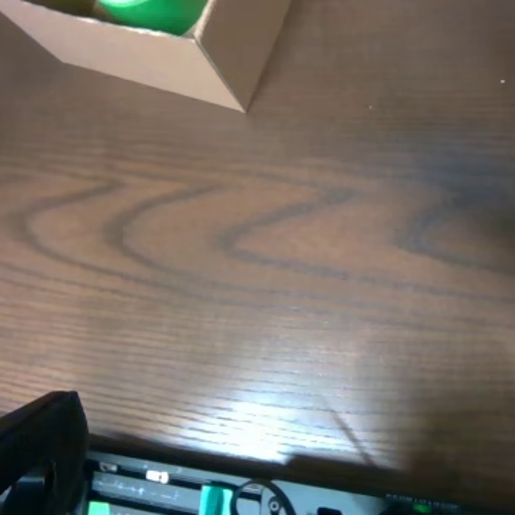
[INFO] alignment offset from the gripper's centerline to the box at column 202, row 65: Left 6.8 centimetres, up 5.9 centimetres.
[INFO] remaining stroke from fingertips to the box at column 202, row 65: 25.9 centimetres.
